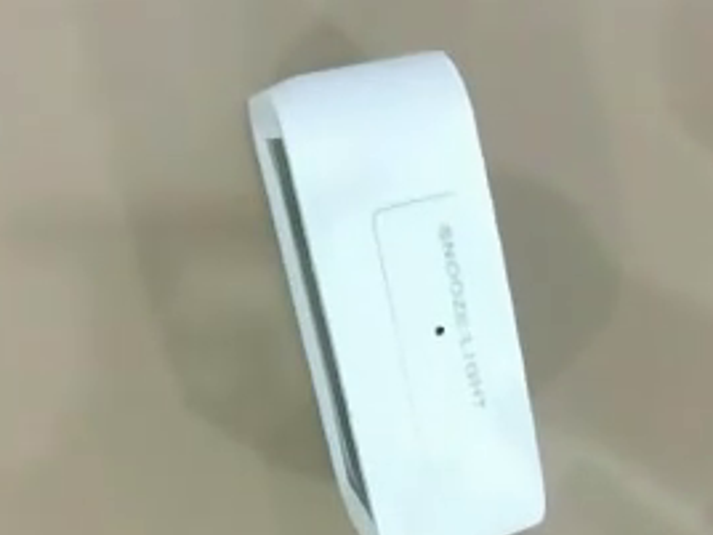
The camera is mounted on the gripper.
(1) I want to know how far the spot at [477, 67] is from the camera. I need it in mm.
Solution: Around 307 mm.
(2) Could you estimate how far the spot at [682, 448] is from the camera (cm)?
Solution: Around 33.8 cm.
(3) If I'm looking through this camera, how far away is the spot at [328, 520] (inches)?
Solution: Approximately 12.5 in.
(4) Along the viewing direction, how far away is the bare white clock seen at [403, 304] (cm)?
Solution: Depth: 23.7 cm.
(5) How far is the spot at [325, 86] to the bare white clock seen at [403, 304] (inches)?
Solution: Approximately 2.2 in.
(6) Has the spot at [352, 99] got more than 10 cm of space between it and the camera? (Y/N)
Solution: Y
